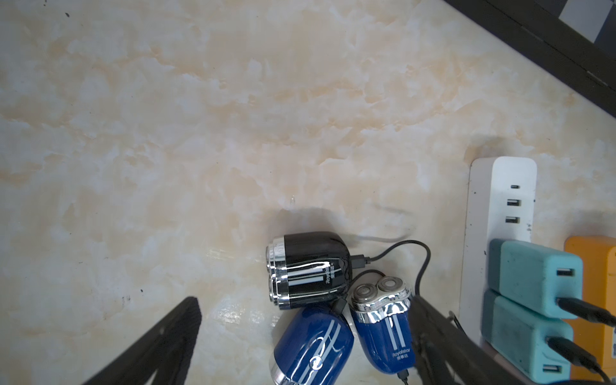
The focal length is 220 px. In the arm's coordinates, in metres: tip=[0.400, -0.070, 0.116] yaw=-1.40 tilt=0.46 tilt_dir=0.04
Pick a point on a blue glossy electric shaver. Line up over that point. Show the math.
Blue glossy electric shaver: at (384, 320)
Going straight down, the gripper lands at: (298, 255)
Error right in the image ≈ 0.068 m
Error up in the image ≈ -0.048 m
Image right, in the arm's axes = (cos(yaw), sin(yaw)) = (cos(-1.40), sin(-1.40)) = (0.170, -0.985)
Image up, in the arm's axes = (-sin(yaw), cos(yaw)) = (0.985, 0.170)
Move = error right × image right + error up × image up = 0.068 × (0.170, -0.985) + (-0.048) × (0.985, 0.170) = (-0.036, -0.075) m
Target = tip + move = (0.400, -0.070) + (-0.036, -0.075) = (0.364, -0.145) m
Length of the move = √((-0.036)² + (-0.075)²) = 0.083 m
Lined up to begin with (within 0.02 m)? 0.083 ≥ 0.02, so no
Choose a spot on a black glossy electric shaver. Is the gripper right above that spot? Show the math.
Black glossy electric shaver: at (310, 270)
Going straight down, the gripper lands at: (298, 255)
Error right in the image ≈ 0.009 m
Error up in the image ≈ -0.011 m
Image right, in the arm's axes = (cos(yaw), sin(yaw)) = (cos(-1.40), sin(-1.40)) = (0.170, -0.985)
Image up, in the arm's axes = (-sin(yaw), cos(yaw)) = (0.985, 0.170)
Move = error right × image right + error up × image up = 0.009 × (0.170, -0.985) + (-0.011) × (0.985, 0.170) = (-0.009, -0.011) m
Target = tip + move = (0.400, -0.070) + (-0.009, -0.011) = (0.391, -0.081) m
Length of the move = √((-0.009)² + (-0.011)²) = 0.014 m
Lined up (within 0.02 m)? 0.014 < 0.02, so yes
